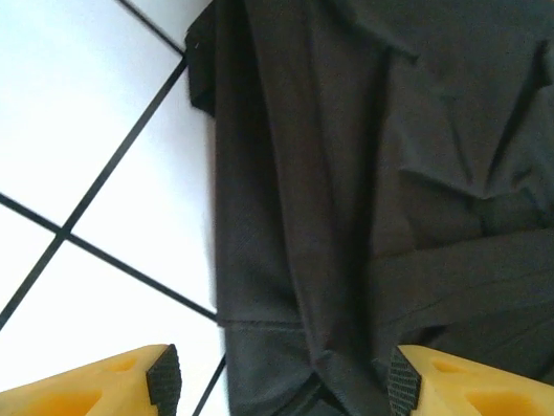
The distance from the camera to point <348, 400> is 5.9 inches.
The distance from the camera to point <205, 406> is 8.1 inches.
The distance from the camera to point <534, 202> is 9.9 inches.
